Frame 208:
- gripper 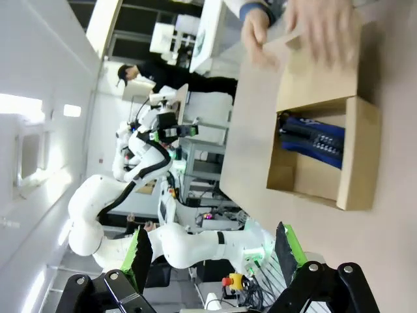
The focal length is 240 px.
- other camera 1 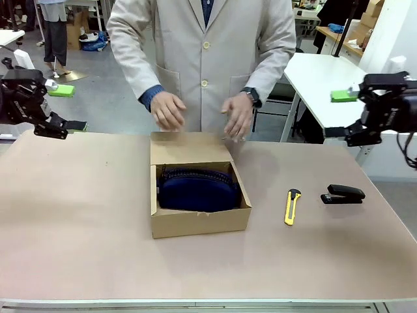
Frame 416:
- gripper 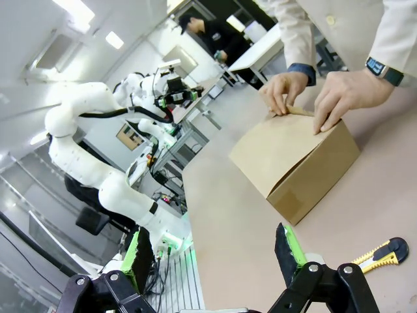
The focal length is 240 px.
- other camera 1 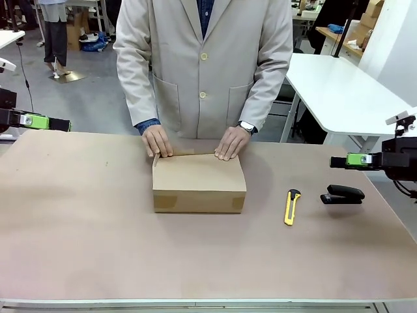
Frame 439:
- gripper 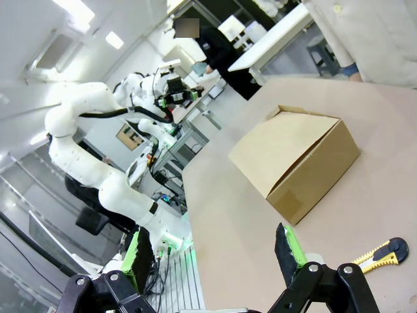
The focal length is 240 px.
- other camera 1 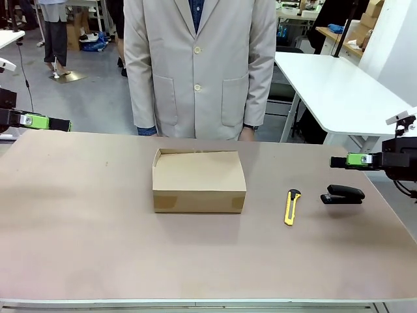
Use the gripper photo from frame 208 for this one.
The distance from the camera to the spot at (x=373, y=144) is 0.35 m.
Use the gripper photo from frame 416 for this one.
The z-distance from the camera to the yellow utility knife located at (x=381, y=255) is 0.22 m.
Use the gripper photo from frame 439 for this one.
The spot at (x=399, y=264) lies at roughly 0.20 m from the camera.
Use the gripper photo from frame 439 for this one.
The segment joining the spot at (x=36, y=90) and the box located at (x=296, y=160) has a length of 3.38 m.
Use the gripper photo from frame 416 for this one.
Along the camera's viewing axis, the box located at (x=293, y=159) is 0.37 m out.
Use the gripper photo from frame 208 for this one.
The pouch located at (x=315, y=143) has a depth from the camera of 0.39 m.
